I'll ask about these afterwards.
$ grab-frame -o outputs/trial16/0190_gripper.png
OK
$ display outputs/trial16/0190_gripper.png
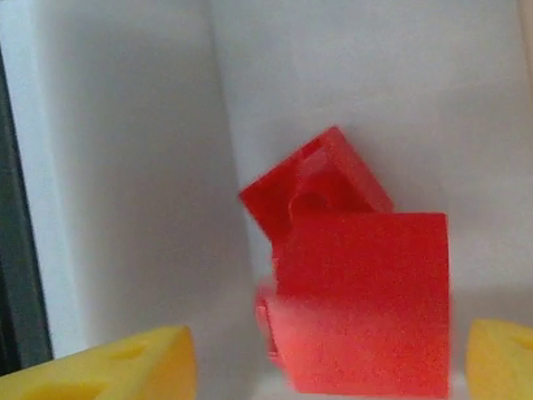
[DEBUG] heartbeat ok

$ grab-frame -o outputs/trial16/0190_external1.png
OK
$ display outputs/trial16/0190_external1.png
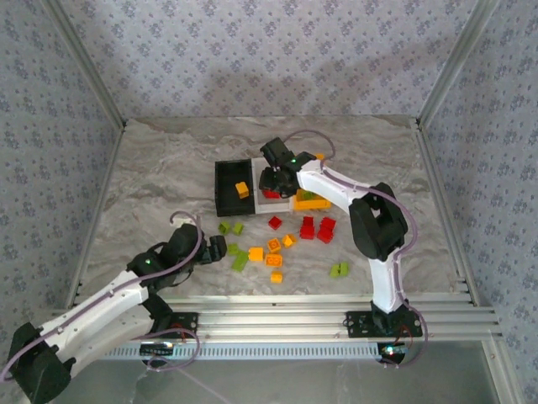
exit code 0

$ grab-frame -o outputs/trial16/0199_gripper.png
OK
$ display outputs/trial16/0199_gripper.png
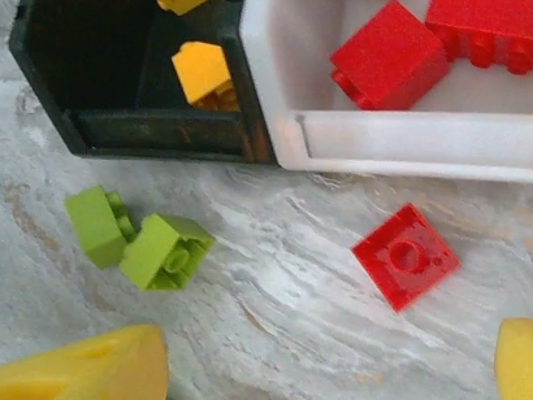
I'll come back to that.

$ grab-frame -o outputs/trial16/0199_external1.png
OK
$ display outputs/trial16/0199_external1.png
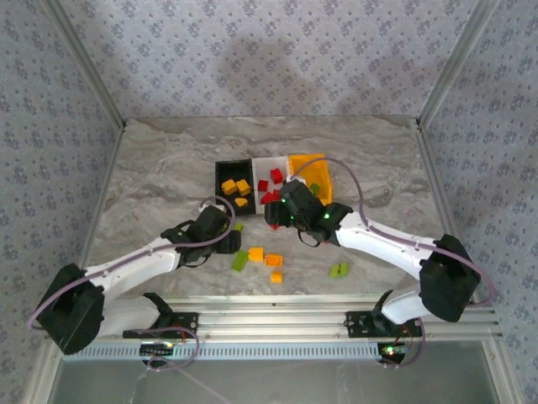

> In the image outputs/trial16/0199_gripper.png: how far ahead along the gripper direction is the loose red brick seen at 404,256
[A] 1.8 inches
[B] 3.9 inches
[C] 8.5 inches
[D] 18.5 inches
B
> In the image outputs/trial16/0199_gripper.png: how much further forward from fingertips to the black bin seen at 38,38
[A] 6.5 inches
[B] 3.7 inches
A
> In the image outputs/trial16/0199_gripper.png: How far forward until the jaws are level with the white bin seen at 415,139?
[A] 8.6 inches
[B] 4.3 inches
B
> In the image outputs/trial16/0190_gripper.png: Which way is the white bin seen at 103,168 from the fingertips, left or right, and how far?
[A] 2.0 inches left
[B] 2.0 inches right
A
